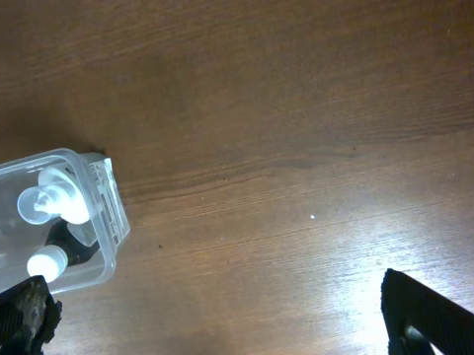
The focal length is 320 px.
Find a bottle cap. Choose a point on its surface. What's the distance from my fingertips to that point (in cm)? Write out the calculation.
Where the fingertips would meet: at (202, 293), depth ≈ 9.5 cm
Bottle cap: at (46, 264), depth ≈ 28.8 cm
Forward = object depth - fingertip depth = 28.8 - 9.5 = 19.3 cm
Right of the fingertips ≈ -14.2 cm
Down from the fingertips ≈ 4.5 cm
Total distance = √(forward² + right² + down²) = √(19.3² + (-14.2)² + 4.5²) = 24.4 cm
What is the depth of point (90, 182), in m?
0.306
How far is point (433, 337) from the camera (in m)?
0.073
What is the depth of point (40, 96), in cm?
38.2
